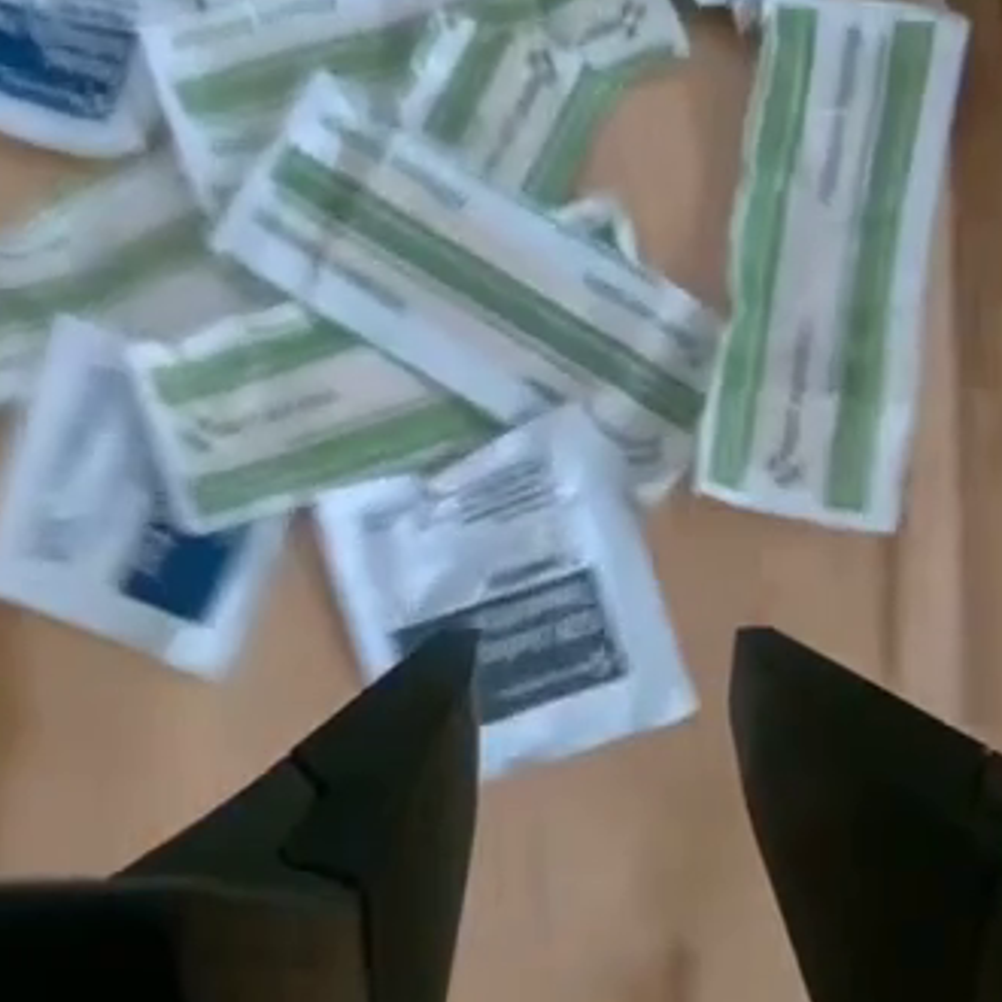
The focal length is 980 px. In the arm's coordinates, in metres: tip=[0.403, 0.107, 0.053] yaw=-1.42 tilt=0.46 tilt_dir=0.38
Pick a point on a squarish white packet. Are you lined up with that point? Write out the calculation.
Squarish white packet: at (505, 584)
Going straight down, the gripper lands at: (623, 633)
Offset right in the image ≈ -0.019 m
Offset up in the image ≈ 0.008 m
Image right, in the arm's axes = (cos(yaw), sin(yaw)) = (cos(-1.42), sin(-1.42)) = (0.150, -0.989)
Image up, in the arm's axes = (-sin(yaw), cos(yaw)) = (0.989, 0.150)
Move = offset right * image right + offset up * image up = -0.019 * (0.150, -0.989) + 0.008 * (0.989, 0.150) = (0.005, 0.020) m
New position = tip + move = (0.403, 0.107) + (0.005, 0.020) = (0.408, 0.127) m
Distance to move = sqrt(0.005^2 + 0.020^2) = 0.021 m
Lined up (within 0.02 m)? 0.021 >= 0.02, so no
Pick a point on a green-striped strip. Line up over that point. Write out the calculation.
Green-striped strip: at (460, 286)
Going straight down, the gripper lands at: (623, 633)
Offset right in the image ≈ -0.027 m
Offset up in the image ≈ 0.059 m
Image right, in the arm's axes = (cos(yaw), sin(yaw)) = (cos(-1.42), sin(-1.42)) = (0.150, -0.989)
Image up, in the arm's axes = (-sin(yaw), cos(yaw)) = (0.989, 0.150)
Move = offset right * image right + offset up * image up = -0.027 * (0.150, -0.989) + 0.059 * (0.989, 0.150) = (0.054, 0.036) m
New position = tip + move = (0.403, 0.107) + (0.054, 0.036) = (0.457, 0.143) m
Distance to move = sqrt(0.054^2 + 0.036^2) = 0.065 m
Lined up before moving (within 0.02 m)? 0.065 >= 0.02, so no
